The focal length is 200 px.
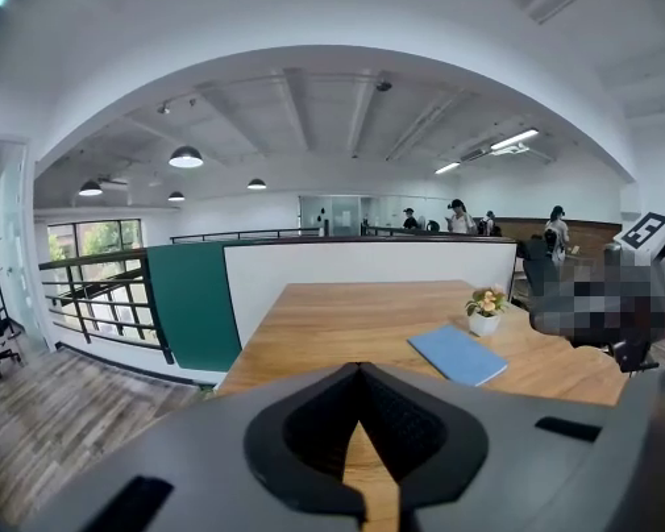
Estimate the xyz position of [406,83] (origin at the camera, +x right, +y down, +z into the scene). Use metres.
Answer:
(1.210, -3.214, 2.578)

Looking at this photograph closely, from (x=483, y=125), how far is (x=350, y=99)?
3042 mm

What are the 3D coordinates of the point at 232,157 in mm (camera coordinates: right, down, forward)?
(-3249, -3435, 5605)

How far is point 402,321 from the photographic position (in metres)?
0.62

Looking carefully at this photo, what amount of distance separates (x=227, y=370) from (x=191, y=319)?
1.403 ft

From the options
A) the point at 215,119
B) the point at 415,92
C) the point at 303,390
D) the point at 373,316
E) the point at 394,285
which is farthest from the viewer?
the point at 215,119

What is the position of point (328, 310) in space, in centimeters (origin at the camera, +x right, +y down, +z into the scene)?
(-1.6, 16.5, 73.2)

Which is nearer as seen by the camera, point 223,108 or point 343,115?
point 223,108

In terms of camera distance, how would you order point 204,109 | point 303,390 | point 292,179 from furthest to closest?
point 292,179
point 204,109
point 303,390

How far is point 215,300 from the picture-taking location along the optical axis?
1.10 m

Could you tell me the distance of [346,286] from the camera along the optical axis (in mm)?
1003

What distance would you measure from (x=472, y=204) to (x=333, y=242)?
21.260 ft

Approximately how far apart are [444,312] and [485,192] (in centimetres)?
630.8

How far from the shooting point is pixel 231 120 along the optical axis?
365.3cm

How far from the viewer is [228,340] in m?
1.16

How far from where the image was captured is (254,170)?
5741 millimetres

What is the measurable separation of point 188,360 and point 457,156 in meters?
7.08

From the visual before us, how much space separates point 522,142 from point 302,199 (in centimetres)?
589.0

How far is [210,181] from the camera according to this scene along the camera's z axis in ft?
18.70

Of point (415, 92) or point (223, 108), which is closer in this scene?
point (415, 92)

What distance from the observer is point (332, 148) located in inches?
221.11

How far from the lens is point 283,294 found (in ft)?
2.94

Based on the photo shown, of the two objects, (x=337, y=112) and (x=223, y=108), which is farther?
(x=337, y=112)
